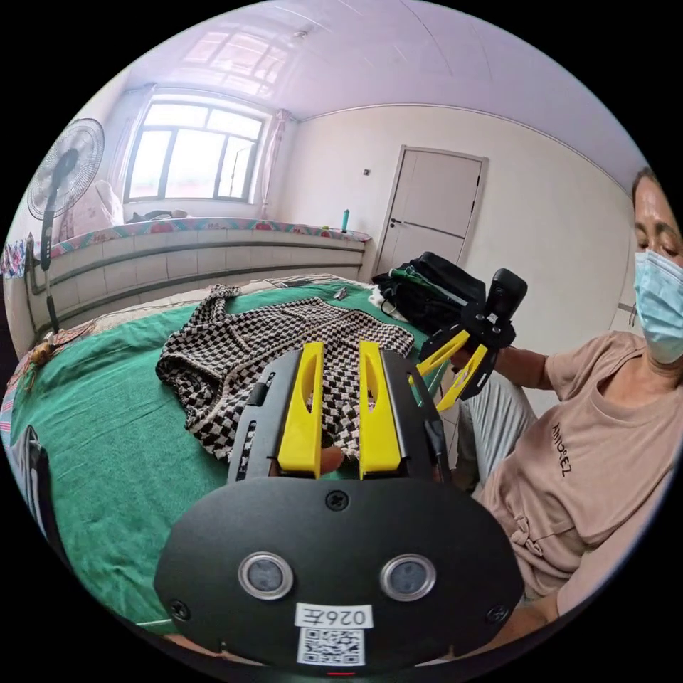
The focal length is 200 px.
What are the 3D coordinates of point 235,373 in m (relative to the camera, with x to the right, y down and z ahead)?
(-0.205, 0.046, 0.342)

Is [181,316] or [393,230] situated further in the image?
[393,230]

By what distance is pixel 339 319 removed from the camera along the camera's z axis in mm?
620

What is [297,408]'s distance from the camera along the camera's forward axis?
0.081 meters

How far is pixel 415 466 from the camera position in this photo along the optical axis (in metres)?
0.061

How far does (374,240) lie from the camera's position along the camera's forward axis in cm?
235.1

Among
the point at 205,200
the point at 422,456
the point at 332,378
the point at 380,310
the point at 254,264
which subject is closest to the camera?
the point at 422,456

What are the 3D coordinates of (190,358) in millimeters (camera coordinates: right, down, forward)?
(-290, 19, 312)

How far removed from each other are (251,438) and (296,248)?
1.889 meters

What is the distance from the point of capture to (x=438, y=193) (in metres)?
1.670

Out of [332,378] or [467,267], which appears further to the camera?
[467,267]

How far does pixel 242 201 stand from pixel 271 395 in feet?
12.411

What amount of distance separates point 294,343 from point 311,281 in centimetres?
68.6

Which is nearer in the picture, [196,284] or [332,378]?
[332,378]

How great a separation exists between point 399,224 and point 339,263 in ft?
2.889

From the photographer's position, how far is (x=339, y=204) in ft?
7.889

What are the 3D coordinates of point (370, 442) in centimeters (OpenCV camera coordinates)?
(1.0, 3.5, 7.0)

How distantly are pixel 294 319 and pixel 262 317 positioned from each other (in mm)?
95

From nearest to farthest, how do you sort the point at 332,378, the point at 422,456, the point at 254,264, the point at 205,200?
the point at 422,456
the point at 332,378
the point at 254,264
the point at 205,200

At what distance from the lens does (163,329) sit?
1.361 ft

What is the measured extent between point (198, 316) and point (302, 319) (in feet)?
0.990

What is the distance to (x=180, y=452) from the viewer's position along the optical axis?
20.2cm

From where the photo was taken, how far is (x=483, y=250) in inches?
64.29
